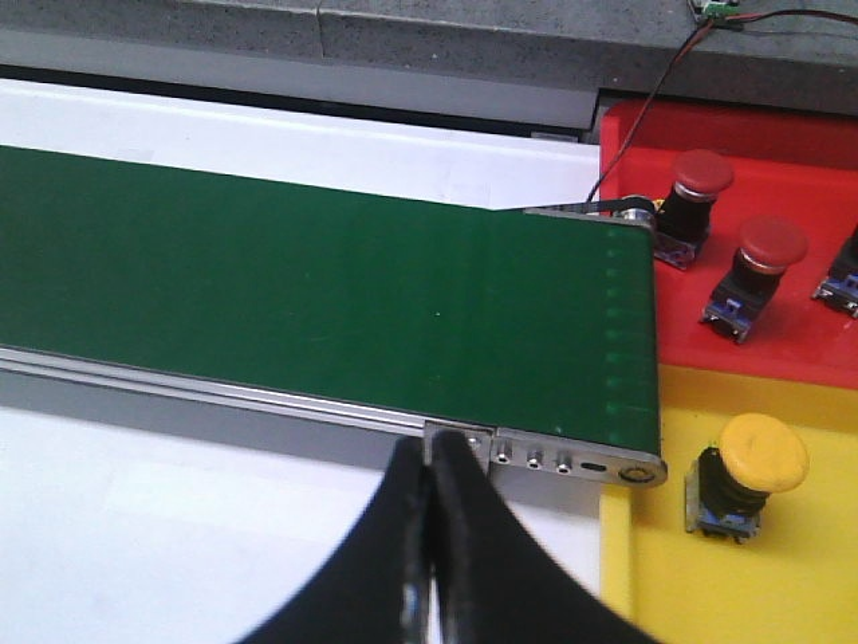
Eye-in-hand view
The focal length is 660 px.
1. need width of the yellow cap
No need to be exact.
4 centimetres or so.
2. Find the depth of the yellow cap. No need to be exact.
It's 29 centimetres away.
3. Which would the camera see as farther away: the red tray at (794,161) or the yellow tray at (784,586)?
The red tray is farther.
